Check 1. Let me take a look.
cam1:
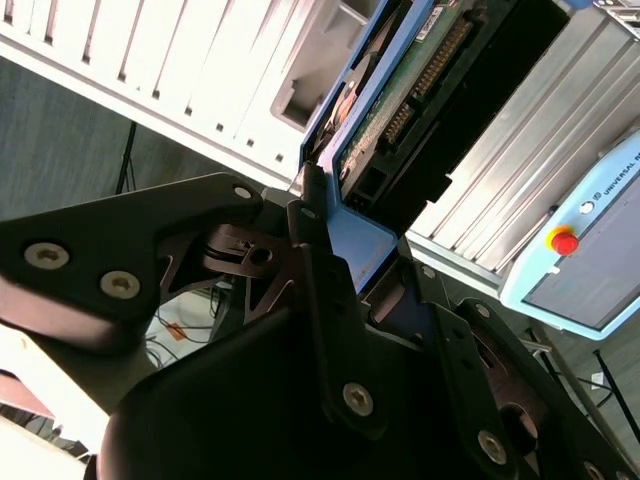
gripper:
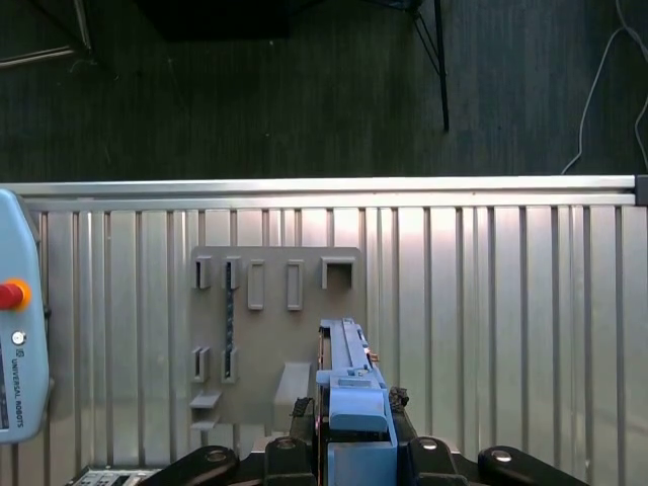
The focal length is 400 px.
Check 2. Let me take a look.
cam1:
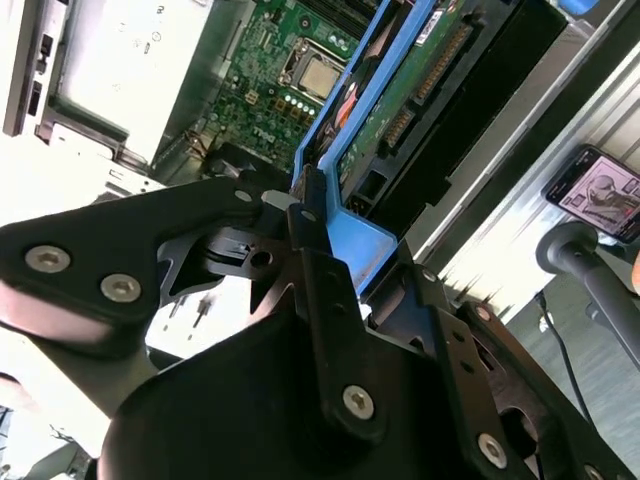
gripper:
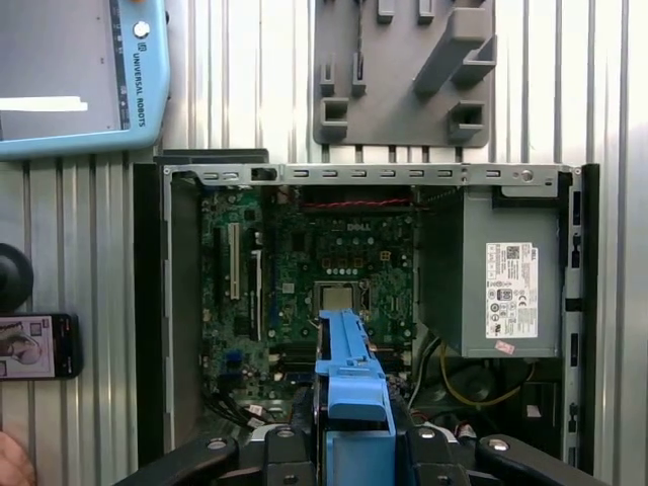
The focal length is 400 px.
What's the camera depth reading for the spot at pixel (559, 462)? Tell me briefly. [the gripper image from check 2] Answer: 10 centimeters, roughly.
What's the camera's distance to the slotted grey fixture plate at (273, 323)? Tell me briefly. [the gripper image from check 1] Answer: Roughly 48 centimeters from the viewpoint.
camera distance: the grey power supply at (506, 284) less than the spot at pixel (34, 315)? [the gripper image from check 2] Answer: yes
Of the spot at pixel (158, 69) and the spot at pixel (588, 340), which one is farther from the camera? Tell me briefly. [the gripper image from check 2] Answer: Probably the spot at pixel (158, 69).
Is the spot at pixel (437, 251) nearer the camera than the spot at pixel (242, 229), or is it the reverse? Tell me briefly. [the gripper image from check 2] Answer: The spot at pixel (437, 251) is nearer.
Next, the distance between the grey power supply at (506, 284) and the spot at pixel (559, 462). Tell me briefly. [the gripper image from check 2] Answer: About 24 centimeters, straight-line.
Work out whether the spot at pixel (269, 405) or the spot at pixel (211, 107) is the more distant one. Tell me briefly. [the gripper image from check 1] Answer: The spot at pixel (211, 107) sits farther back.
